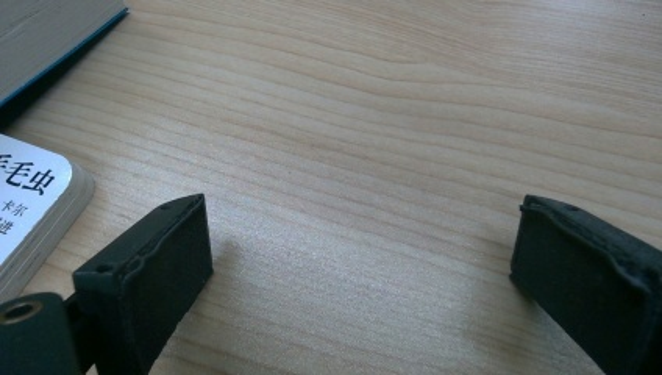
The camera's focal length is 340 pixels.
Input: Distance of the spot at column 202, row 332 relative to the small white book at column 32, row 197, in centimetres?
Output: 6.3
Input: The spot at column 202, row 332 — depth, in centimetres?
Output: 8.9
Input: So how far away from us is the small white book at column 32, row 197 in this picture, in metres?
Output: 0.097
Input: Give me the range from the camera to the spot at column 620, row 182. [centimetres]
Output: 10.8
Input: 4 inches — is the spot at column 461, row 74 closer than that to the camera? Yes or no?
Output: No.
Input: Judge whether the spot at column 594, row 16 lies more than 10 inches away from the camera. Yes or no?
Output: No.
